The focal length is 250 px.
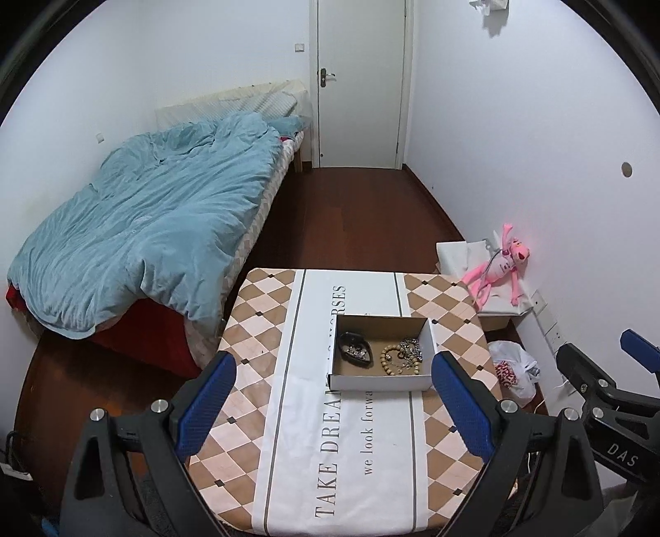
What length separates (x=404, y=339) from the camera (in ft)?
1.590

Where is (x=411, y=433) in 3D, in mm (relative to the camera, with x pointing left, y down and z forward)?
(-134, 255, 351)

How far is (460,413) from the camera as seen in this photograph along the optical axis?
7.9 cm

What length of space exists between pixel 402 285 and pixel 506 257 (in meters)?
0.623

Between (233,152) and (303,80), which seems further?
(303,80)

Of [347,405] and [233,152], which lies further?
[233,152]

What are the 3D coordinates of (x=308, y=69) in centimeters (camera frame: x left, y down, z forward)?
(20.4, -187.5, 166.3)

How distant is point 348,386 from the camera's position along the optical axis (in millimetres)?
387

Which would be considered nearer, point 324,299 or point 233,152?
point 324,299

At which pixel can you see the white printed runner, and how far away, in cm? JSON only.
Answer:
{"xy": [297, 446], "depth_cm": 33.9}

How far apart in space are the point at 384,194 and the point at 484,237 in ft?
3.379

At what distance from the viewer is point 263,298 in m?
0.567

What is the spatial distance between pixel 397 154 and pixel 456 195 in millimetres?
1162

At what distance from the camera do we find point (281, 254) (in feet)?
4.608

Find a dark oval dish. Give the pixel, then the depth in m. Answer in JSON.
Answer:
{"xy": [356, 354], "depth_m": 0.458}

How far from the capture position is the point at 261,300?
1.852ft

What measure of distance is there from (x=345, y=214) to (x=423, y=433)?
154.7 centimetres

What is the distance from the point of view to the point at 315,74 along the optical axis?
170.4cm

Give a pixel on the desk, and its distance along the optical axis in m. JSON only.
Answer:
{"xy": [264, 331], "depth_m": 0.504}

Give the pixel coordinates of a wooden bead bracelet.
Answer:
[392,362]

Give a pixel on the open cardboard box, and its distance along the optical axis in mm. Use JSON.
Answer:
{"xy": [382, 382], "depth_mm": 374}

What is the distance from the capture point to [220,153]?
109.7 centimetres
